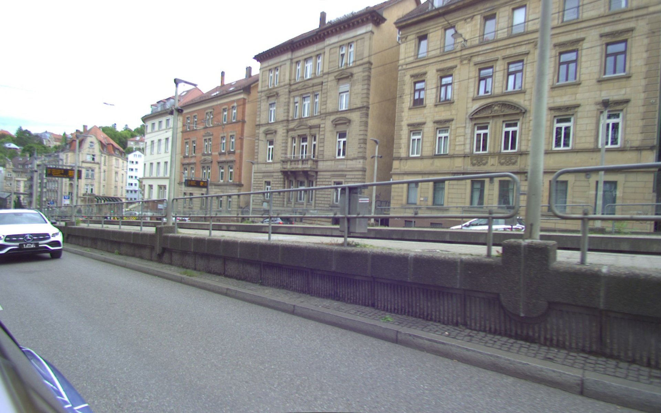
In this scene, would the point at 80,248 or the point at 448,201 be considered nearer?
the point at 448,201

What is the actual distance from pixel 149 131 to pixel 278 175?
33.4 metres

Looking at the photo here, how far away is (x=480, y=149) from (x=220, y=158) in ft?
98.6

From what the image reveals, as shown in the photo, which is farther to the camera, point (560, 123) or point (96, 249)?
point (560, 123)

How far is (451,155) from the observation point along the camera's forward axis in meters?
22.7

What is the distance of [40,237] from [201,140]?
115 feet

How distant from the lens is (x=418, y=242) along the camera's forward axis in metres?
6.14

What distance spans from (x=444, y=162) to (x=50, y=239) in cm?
2123

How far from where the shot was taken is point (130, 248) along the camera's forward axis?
10166 mm

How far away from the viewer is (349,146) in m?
28.6

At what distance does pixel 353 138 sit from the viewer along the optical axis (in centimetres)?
2831

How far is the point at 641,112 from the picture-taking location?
16.7 meters

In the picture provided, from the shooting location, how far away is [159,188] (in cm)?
5333

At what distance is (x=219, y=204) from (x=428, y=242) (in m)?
38.8

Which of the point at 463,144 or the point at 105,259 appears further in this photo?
the point at 463,144

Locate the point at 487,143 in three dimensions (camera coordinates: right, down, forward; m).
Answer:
(12.08, -4.49, 25.58)

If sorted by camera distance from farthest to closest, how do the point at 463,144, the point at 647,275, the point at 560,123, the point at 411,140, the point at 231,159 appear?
the point at 231,159
the point at 411,140
the point at 463,144
the point at 560,123
the point at 647,275

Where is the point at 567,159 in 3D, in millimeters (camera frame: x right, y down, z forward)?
(13137, -2397, 18669)

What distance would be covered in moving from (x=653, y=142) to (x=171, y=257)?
70.3 ft

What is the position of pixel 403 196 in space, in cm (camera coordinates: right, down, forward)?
(570, -65, 2510)

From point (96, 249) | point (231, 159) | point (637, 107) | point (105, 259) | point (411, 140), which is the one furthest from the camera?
point (231, 159)

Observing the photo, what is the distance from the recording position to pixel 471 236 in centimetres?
1139

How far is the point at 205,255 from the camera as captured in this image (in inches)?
293
